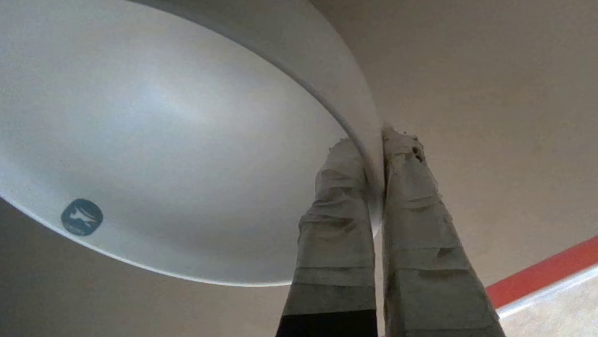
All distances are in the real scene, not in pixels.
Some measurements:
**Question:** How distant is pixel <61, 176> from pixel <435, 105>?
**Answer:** 14.6 centimeters

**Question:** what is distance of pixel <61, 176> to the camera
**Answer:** 16.2 centimeters

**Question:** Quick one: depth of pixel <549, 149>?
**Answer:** 15.6 centimeters

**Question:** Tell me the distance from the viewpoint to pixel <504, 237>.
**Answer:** 16.3 centimeters

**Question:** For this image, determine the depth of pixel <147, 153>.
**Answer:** 17.5 centimeters

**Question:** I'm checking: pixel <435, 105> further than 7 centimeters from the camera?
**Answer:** Yep

